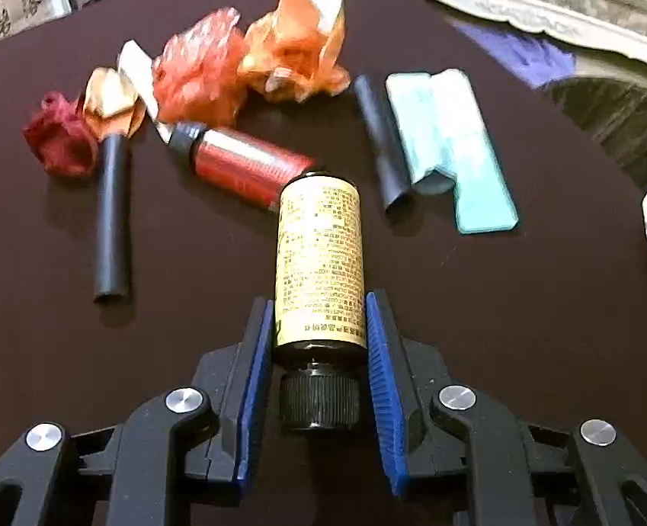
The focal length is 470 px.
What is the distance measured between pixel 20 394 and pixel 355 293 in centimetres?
12.5

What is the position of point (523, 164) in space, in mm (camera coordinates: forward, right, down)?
(200, 93, -44)

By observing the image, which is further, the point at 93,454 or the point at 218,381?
the point at 218,381

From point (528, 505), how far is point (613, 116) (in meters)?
0.445

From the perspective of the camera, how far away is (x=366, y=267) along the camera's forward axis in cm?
17.0

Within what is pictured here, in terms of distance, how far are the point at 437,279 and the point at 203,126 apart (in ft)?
0.376

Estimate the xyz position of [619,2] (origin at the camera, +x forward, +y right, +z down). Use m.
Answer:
(1.139, 0.995, -0.818)

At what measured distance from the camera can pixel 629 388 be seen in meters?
0.135

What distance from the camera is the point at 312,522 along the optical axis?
119 mm

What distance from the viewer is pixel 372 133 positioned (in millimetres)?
202

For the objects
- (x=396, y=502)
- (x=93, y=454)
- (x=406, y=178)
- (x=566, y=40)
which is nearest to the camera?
(x=93, y=454)

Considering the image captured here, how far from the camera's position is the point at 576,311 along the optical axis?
155 mm

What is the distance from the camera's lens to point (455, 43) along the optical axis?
0.880 ft

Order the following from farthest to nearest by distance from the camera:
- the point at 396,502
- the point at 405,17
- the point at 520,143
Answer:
the point at 405,17 > the point at 520,143 > the point at 396,502

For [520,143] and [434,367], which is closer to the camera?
[434,367]

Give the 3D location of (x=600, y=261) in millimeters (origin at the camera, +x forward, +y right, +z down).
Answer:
(167, 113, 3)

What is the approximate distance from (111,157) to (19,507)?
0.587 ft

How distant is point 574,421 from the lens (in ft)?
0.431

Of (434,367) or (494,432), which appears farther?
(434,367)

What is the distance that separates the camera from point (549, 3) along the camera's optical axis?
1272 millimetres

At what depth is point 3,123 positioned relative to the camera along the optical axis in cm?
23.5

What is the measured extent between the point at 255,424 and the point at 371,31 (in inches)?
10.45

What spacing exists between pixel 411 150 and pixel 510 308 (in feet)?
0.258
